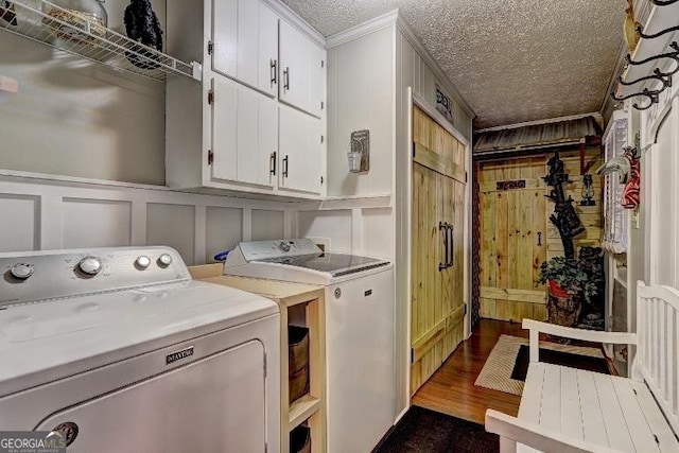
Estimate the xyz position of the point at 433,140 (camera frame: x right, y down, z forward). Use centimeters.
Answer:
(77, -70, 285)

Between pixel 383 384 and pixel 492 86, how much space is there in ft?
9.03

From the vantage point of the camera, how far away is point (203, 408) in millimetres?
970

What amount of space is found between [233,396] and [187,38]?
63.9 inches

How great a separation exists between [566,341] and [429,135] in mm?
2693

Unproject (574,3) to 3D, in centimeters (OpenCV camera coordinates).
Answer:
(135, -128, 199)

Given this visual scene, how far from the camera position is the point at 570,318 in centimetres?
361

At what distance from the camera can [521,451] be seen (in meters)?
1.22

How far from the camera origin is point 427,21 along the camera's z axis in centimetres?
221

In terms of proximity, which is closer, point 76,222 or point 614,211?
point 76,222

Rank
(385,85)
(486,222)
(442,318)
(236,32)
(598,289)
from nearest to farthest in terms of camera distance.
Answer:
(236,32)
(385,85)
(442,318)
(598,289)
(486,222)

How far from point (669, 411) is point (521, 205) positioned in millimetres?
3546

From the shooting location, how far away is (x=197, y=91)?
165 cm

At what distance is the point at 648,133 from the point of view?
1.89 meters

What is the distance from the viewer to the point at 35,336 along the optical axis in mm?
807

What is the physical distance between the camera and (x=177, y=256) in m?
1.61

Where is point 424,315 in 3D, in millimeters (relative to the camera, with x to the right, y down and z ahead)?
(663, 692, 2701)

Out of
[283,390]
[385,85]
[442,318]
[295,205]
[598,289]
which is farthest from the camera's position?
[598,289]

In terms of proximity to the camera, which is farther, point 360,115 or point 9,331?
point 360,115

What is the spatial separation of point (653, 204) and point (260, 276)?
6.68 ft

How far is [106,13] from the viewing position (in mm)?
1524

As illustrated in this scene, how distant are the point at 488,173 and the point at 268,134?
12.0ft

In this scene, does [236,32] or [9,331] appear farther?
[236,32]
